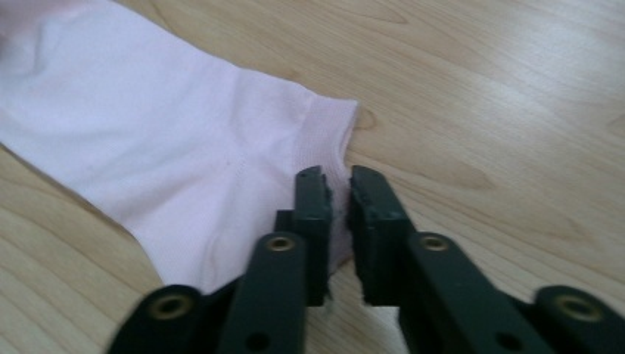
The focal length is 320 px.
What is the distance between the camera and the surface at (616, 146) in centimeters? About 12.9 cm.
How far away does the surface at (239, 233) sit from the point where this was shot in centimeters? I'd estimate 9.3 cm.
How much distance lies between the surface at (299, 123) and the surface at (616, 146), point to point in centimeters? About 12.8 cm.
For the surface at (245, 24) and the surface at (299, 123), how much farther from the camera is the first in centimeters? Roughly 4.5 cm.
